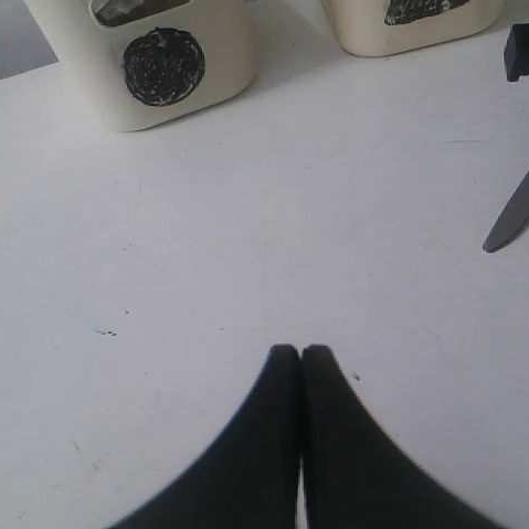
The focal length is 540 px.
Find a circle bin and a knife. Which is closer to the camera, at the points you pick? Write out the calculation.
Circle bin: at (162, 54), depth ~ 44.0 cm
Knife: at (527, 192), depth ~ 33.7 cm
Depths: 33.7 < 44.0
Closer: knife
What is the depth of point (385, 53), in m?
0.49
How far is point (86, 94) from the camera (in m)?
0.46
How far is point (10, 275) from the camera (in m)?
0.38
